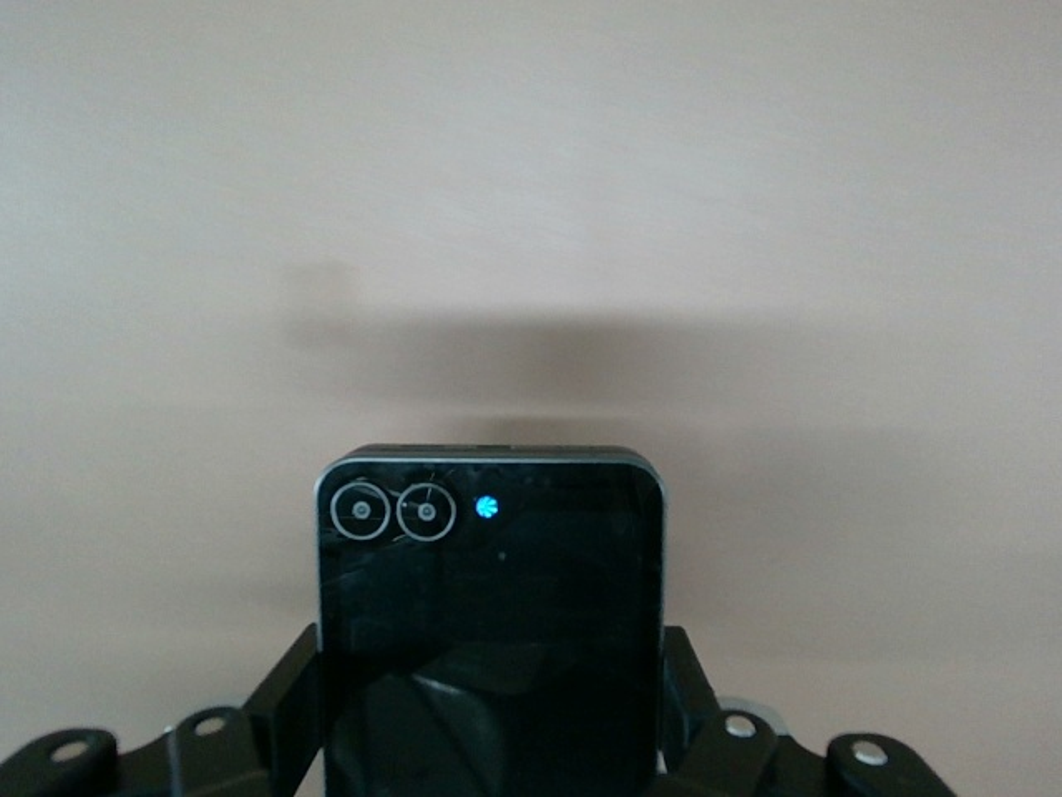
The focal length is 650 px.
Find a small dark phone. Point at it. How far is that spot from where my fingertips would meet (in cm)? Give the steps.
Where the fingertips would meet: pixel (495, 649), depth ~ 16.4 cm
Small dark phone: pixel (492, 573), depth ~ 12.9 cm
Forward = object depth - fingertip depth = 12.9 - 16.4 = -3.5 cm
Right of the fingertips ~ 0.1 cm
Down from the fingertips ~ -2.9 cm
Total distance = sqrt(forward**2 + right**2 + down**2) = sqrt((-3.5)**2 + 0.1**2 + (-2.9)**2) = 4.5 cm
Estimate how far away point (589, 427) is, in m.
0.23
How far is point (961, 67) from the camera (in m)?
0.20
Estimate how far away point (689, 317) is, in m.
0.22
